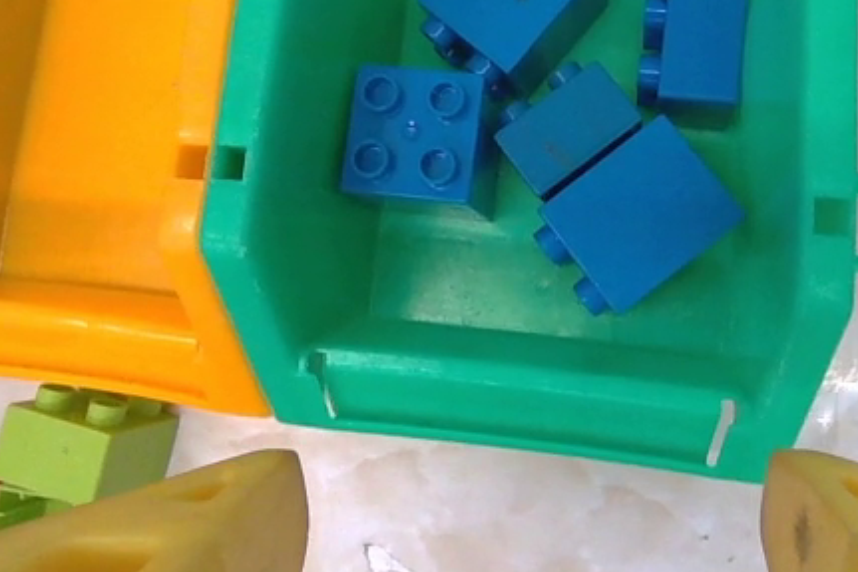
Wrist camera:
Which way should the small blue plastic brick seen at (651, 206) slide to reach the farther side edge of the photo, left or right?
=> Left.
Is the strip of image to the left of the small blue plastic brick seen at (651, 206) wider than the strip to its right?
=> Yes.
